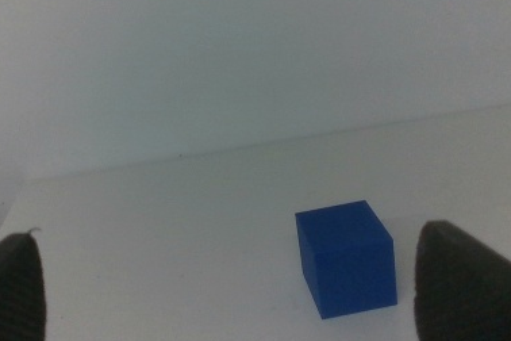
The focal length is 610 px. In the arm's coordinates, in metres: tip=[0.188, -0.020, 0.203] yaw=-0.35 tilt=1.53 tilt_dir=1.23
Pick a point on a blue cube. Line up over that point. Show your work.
Blue cube: at (346, 241)
Where the gripper would land: below the picture
Offset right in the picture: about 0.061 m
Offset up in the picture: about 0.220 m
Picture right, in the arm's axes = (cos(yaw), sin(yaw)) = (cos(-0.35), sin(-0.35)) = (0.939, -0.343)
Picture up, in the arm's axes = (-sin(yaw), cos(yaw)) = (0.343, 0.939)
Move = offset right * picture right + offset up * picture up = 0.061 * (0.939, -0.343) + 0.220 * (0.343, 0.939) = (0.133, 0.186) m
Target = tip + move = (0.188, -0.020) + (0.133, 0.186) = (0.321, 0.166) m
Length of the move = sqrt(0.133^2 + 0.186^2) = 0.229 m
Lined up before the move (within 0.02 m)? 0.229 >= 0.02, so no
